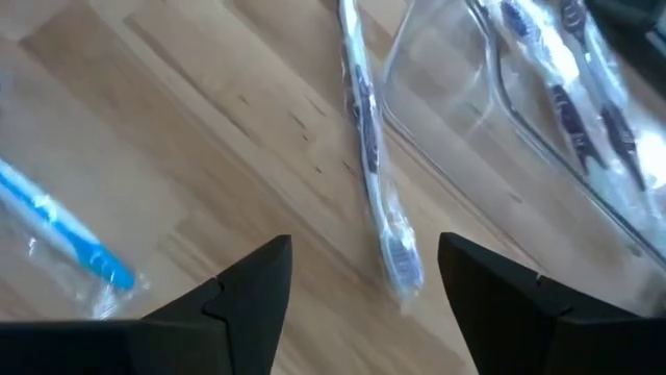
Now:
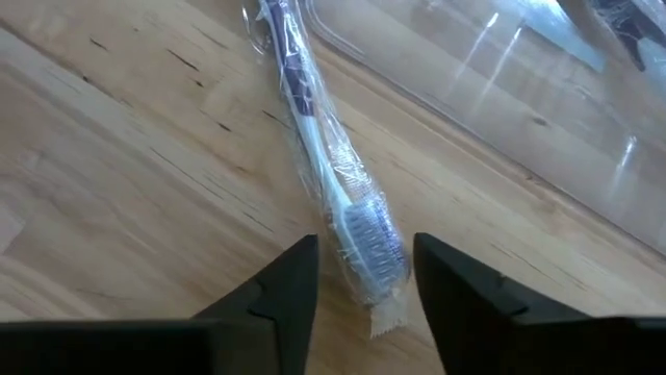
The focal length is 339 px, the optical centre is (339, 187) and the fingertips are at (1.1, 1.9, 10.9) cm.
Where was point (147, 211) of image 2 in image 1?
[262, 217]
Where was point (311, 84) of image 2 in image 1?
[380, 154]
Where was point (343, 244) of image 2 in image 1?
[386, 261]
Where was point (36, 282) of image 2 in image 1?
[193, 251]
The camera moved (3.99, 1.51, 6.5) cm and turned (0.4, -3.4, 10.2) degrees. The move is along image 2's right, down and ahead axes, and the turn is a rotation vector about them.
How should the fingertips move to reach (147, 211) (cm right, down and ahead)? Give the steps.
Same point in image 1: (262, 217)
Lens distortion: small
Without the rotation = (262, 217) rotated by (-0.4, 3.4, -10.2) degrees = (289, 230)
Shift in x = 289 - 147 = 142 px
Pixels from centre = 289 - 339 = -50 px
Depth = (focal length * move right - pixels from centre * move ahead) / shift = (339 * 3.99 - (-50) * 6.5) / 142 = (1352.61 - (-325)) / 142 = 1677.61 / 142 = 11.8 cm
Right of the camera = (x - centre x) * depth / focal length = (147 - 339) * 11.8 / 339 = -6.7 cm
Down from the camera = (y - centre y) * depth / focal length = (211 - 187) * 11.8 / 339 = 0.8 cm
Offset = (right, down, depth) - fingertips = (-6.7, 0.8, 11.8) - (1.1, 1.9, 10.9) = (-7.8, -1.1, 0.9) cm
Would closing now pinch that exact spot? no
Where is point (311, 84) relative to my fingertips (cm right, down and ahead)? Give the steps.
Same point in image 1: (380, 154)
Lens distortion: small
Without the rotation = (380, 154) rotated by (-0.4, 3.4, -10.2) degrees = (394, 148)
Shift in x = 394 - 311 = 83 px
Pixels from centre = 394 - 339 = 55 px
Depth = (focal length * move right - pixels from centre * move ahead) / shift = (339 * 3.99 - 55 * 6.5) / 83 = (1352.61 - 357.5) / 83 = 995.11 / 83 = 12.0 cm
Right of the camera = (x - centre x) * depth / focal length = (311 - 339) * 12.0 / 339 = -1.0 cm
Down from the camera = (y - centre y) * depth / focal length = (84 - 187) * 12.0 / 339 = -3.6 cm
Offset = (right, down, depth) - fingertips = (-1.0, -3.6, 12.0) - (1.1, 1.9, 10.9) = (-2.1, -5.5, 1.1) cm
Would closing now pinch that exact spot? no
